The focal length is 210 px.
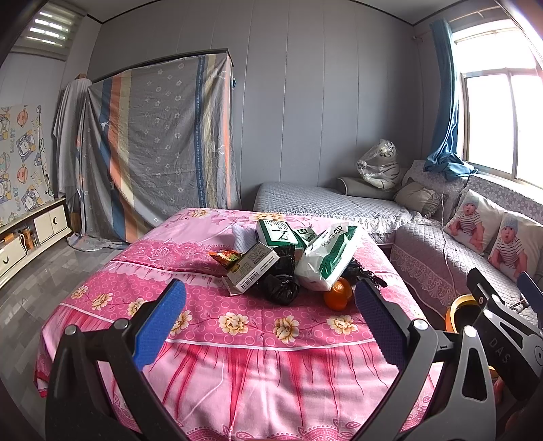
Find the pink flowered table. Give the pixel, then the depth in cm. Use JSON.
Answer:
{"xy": [238, 339], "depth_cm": 26.0}

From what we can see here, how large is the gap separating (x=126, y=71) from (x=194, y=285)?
6.486 feet

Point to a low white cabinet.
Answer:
(31, 231)

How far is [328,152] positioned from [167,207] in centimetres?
162.5

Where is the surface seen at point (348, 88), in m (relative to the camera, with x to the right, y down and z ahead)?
(0.817, -1.399, 1.781)

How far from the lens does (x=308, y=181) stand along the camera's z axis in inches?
83.57

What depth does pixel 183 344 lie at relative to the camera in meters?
0.238

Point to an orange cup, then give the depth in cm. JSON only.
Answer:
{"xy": [337, 299], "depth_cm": 33.0}

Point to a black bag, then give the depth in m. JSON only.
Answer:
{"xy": [282, 288], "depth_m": 0.336}

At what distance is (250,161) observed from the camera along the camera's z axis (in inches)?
79.53

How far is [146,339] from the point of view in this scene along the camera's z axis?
0.210 feet

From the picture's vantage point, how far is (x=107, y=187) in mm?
1461

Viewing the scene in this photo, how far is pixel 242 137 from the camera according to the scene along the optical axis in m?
1.930

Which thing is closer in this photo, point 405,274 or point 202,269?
point 202,269

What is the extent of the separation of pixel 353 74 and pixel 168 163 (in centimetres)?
205.2

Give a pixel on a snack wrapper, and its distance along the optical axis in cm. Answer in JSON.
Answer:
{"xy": [224, 256], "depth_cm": 41.2}

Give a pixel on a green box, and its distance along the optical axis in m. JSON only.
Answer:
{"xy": [277, 234], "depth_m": 0.493}

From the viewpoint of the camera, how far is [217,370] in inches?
8.03

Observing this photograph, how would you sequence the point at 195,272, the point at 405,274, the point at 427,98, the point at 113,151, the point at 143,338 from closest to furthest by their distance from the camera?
the point at 143,338, the point at 195,272, the point at 405,274, the point at 113,151, the point at 427,98

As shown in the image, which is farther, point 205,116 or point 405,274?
point 205,116

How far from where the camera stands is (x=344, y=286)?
1.126 feet

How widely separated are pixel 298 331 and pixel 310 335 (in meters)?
0.019

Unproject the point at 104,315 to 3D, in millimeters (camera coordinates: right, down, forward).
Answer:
(-287, 164, 243)
